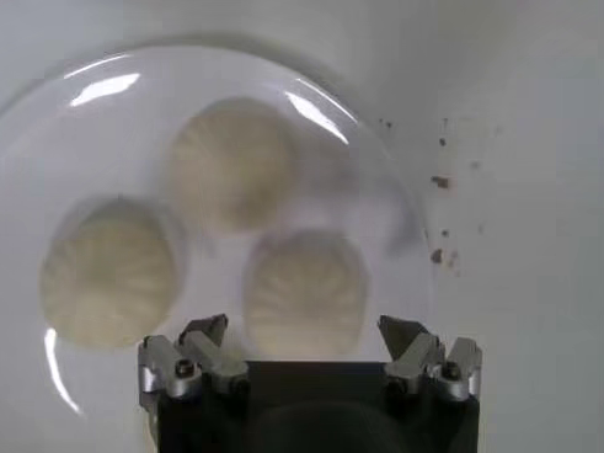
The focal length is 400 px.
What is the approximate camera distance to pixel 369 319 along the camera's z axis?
27.6 centimetres

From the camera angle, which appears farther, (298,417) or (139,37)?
(139,37)

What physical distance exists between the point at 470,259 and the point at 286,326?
0.14 m

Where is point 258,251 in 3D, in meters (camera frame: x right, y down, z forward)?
(-0.029, 0.017, 0.267)

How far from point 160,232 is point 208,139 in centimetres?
6.7

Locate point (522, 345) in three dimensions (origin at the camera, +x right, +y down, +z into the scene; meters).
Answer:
(0.165, 0.089, 0.307)

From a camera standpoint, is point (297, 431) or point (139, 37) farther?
point (139, 37)

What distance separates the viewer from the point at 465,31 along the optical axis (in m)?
0.30

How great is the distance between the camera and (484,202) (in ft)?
0.99

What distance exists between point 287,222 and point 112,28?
169mm

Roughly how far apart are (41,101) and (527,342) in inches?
14.68

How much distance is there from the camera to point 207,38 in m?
0.27

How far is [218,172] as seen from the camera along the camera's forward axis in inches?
10.29

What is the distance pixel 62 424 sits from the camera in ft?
0.81

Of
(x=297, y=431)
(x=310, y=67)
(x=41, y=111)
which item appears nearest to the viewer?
(x=297, y=431)

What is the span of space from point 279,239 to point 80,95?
153 millimetres

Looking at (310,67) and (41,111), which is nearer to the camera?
(41,111)

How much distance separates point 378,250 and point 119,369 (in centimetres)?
18.5

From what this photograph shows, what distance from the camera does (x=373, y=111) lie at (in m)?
0.28

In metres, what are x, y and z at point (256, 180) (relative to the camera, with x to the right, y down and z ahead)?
(-0.030, -0.030, 0.264)

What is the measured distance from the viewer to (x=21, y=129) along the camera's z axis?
0.772 ft

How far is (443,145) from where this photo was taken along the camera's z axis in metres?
0.29

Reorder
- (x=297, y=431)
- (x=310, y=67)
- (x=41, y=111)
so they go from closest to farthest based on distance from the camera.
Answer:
(x=297, y=431) < (x=41, y=111) < (x=310, y=67)
